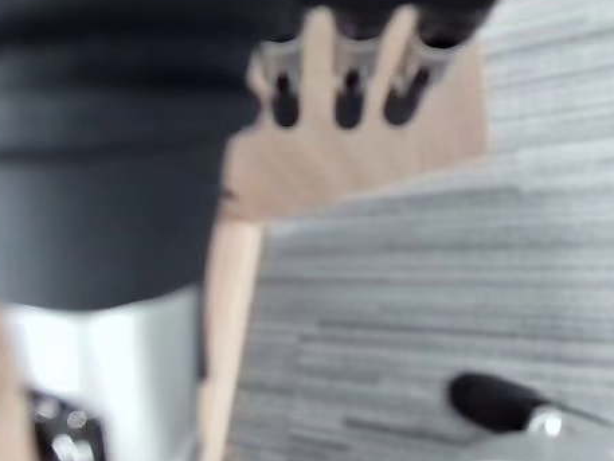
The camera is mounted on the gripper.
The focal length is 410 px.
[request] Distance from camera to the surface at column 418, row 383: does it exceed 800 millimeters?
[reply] no
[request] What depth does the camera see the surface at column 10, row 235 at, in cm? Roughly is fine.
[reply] Around 8 centimeters.
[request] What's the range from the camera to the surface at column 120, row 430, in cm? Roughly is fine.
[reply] 11 centimeters, roughly.
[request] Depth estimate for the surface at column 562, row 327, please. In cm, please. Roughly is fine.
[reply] It's roughly 56 centimeters from the lens.
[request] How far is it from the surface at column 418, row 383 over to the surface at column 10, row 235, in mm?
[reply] I get 616 millimeters.
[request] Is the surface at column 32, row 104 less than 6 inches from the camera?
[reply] yes
